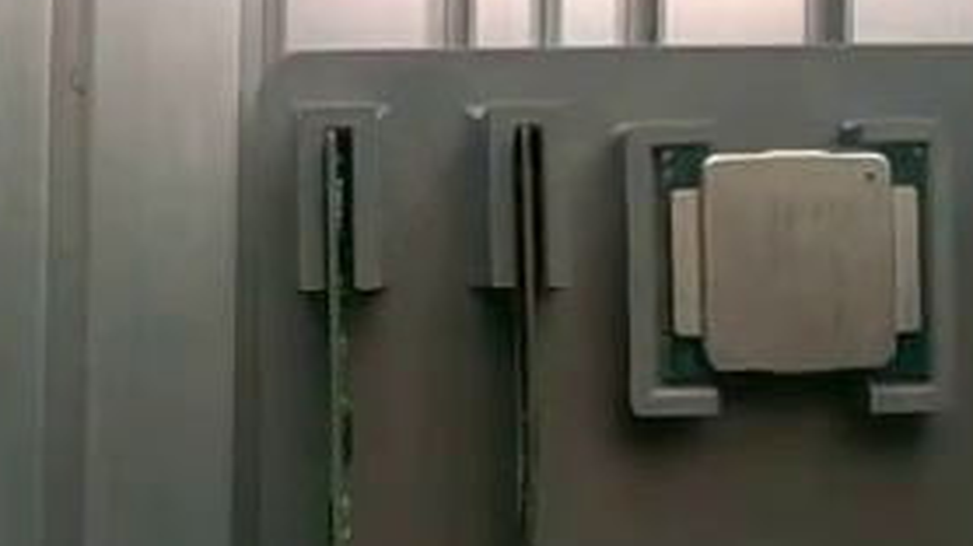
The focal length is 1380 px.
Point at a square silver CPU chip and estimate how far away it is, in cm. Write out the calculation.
Location: (799, 225)
Edge pixels: (799, 152), (799, 372)
Size in pixels = 372 - 152 = 220 px
Physical size ~ 4.3 cm
Depth = focal length * physical size / size in pixels = 1380 * 4.3 / 220 = 27.0 cm
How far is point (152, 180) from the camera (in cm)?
29.0
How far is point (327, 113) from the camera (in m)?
0.262
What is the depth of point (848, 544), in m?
0.282
